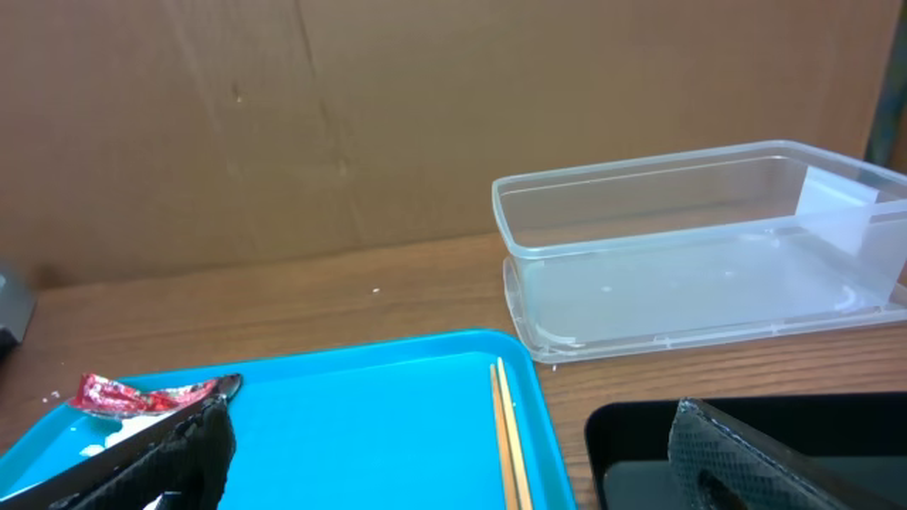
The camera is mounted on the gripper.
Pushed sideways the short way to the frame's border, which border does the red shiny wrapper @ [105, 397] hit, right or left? Left.
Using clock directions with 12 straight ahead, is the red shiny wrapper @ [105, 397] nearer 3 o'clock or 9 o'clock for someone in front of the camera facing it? 3 o'clock.
